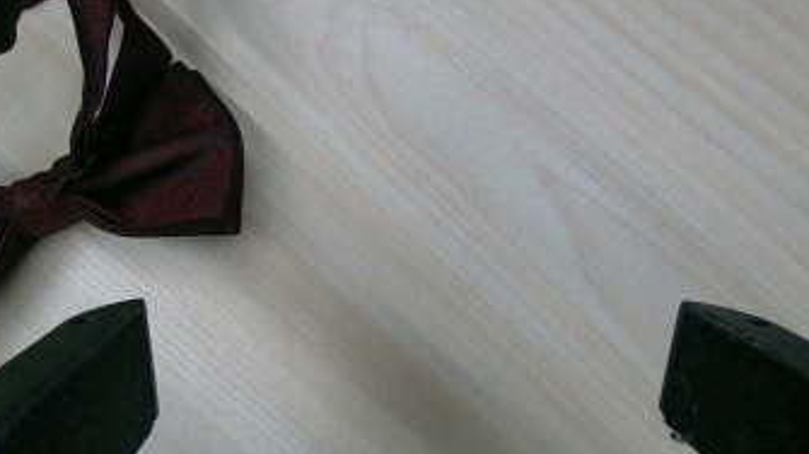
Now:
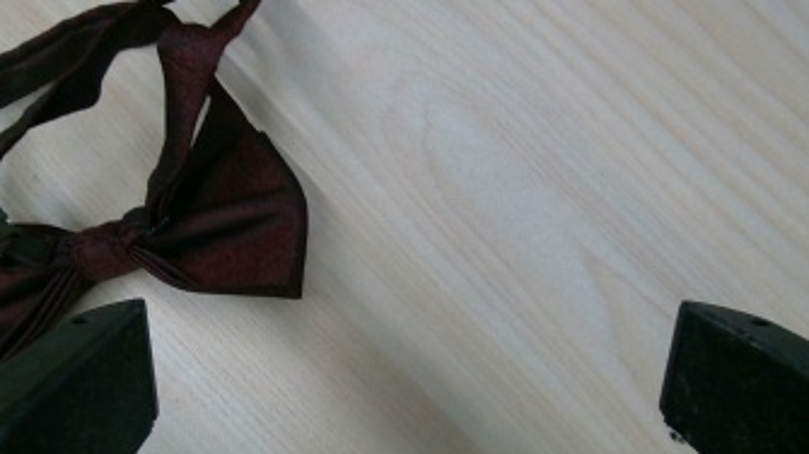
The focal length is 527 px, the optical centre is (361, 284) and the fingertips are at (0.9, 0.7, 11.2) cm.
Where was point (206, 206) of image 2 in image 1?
[139, 147]
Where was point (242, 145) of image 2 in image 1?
[174, 85]
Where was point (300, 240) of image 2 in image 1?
[235, 172]
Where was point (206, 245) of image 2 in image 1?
[142, 188]
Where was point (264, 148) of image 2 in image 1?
[195, 85]
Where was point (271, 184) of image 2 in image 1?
[204, 121]
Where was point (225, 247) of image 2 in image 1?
[161, 188]
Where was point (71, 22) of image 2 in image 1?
out of view
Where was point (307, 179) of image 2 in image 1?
[244, 115]
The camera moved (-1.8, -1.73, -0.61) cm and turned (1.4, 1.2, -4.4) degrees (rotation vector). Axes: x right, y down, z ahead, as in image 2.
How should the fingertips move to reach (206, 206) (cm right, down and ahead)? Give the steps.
Same point in image 1: (139, 147)
Lens distortion: small
Without the rotation = (139, 147) rotated by (-1.4, -1.2, 4.4) degrees = (138, 142)
Disparity in x = 138 - 206 = -68 px
Pixels from centre = 138 - 361 = -223 px
Depth = (focal length × move right - pixels from centre × move ahead) / disparity = (527 × (-1.8) - (-223) × (-0.61)) / (-68) = (-948.6 - 136.03) / (-68) = -1084.63 / (-68) = 16.0 cm
Right of the camera = (x - centre x) × depth / focal length = (206 - 361) × 16.0 / 527 = -4.7 cm
Down from the camera = (y - centre y) × depth / focal length = (206 - 284) × 16.0 / 527 = -2.4 cm
Offset = (right, down, depth) - fingertips = (-4.7, -2.4, 16.0) - (0.9, 0.7, 11.2) = (-5.6, -3.1, 4.8) cm
Between the fingers? no
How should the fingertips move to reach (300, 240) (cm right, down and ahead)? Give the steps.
Same point in image 1: (235, 172)
Lens distortion: small
Without the rotation = (235, 172) rotated by (-1.4, -1.2, 4.4) degrees = (232, 175)
Disparity in x = 232 - 300 = -68 px
Pixels from centre = 232 - 361 = -129 px
Depth = (focal length × move right - pixels from centre × move ahead) / disparity = (527 × (-1.8) - (-129) × (-0.61)) / (-68) = (-948.6 - 78.69) / (-68) = -1027.29 / (-68) = 15.1 cm
Right of the camera = (x - centre x) × depth / focal length = (300 - 361) × 15.1 / 527 = -1.7 cm
Down from the camera = (y - centre y) × depth / focal length = (240 - 284) × 15.1 / 527 = -1.3 cm
Offset = (right, down, depth) - fingertips = (-1.7, -1.3, 15.1) - (0.9, 0.7, 11.2) = (-2.6, -2.0, 3.9) cm
Between the fingers? no
